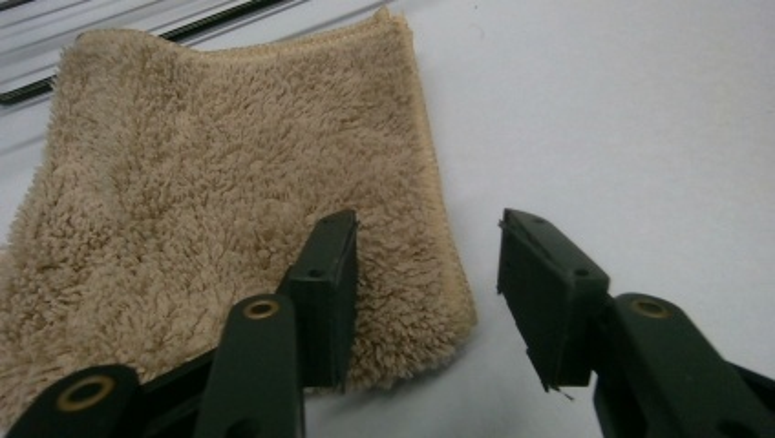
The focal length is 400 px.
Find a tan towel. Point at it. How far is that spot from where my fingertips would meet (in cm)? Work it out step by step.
Where the fingertips would meet: at (421, 245), depth ≈ 11.4 cm
Tan towel: at (214, 146), depth ≈ 11.9 cm
Ahead = object depth - fingertip depth = 11.9 - 11.4 = 0.5 cm
Right of the fingertips ≈ -6.2 cm
Down from the fingertips ≈ -2.9 cm
Total distance = √(ahead² + right² + down²) = √(0.5² + (-6.2)² + (-2.9)²) = 6.9 cm
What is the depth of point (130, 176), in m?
0.104
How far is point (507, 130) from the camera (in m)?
0.153
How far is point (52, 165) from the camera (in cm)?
10.2
